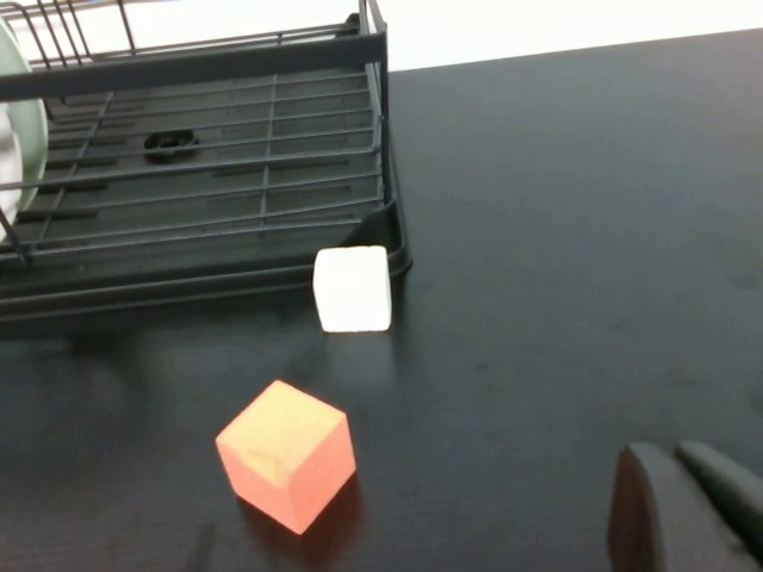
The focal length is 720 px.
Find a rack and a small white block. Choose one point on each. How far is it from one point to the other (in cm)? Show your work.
Rack: pixel (149, 155), depth: about 51.6 cm
Small white block: pixel (351, 279), depth: about 36.1 cm
Difference across the image: about 17.5 cm
Depth difference = 51.6 - 36.1 = 15.5 cm
Distance = sqrt(difference across the image^2 + depth difference^2) = sqrt(17.5^2 + 15.5^2) = 23.4 cm
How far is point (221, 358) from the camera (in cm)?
36.8
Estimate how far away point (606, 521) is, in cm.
28.8
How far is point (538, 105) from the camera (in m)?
0.55
